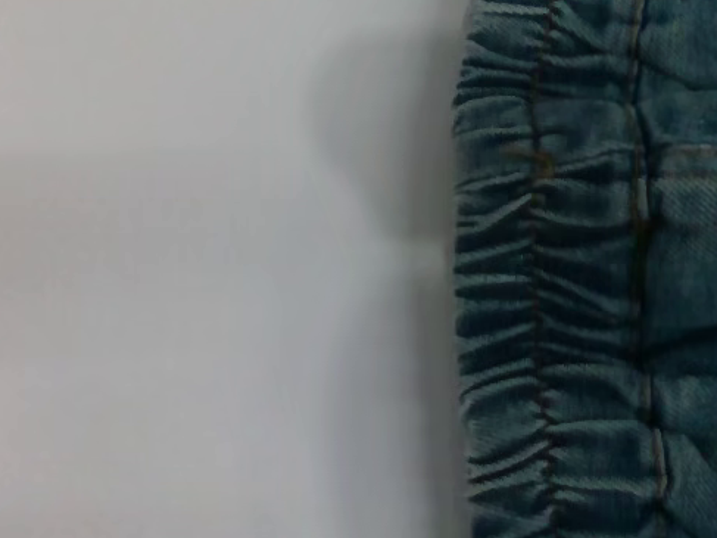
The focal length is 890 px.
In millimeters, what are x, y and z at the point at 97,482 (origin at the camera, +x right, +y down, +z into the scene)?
(-66, 54, 234)

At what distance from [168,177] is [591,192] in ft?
0.377

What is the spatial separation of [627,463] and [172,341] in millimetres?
121

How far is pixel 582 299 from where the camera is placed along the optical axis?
0.769 ft

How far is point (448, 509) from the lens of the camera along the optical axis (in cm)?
23.1

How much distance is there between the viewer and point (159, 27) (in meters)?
0.258

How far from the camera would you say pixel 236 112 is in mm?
253

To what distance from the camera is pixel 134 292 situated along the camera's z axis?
0.243 meters

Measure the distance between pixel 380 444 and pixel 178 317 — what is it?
6.3 cm

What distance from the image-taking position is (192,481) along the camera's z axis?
0.233 metres

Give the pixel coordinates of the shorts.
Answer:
(667,255)

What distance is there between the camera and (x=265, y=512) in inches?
9.10

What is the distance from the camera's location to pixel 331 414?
0.774 feet

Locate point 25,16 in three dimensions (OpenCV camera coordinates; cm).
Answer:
(-9.4, -7.2, 25.9)

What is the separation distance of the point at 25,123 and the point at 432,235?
117mm
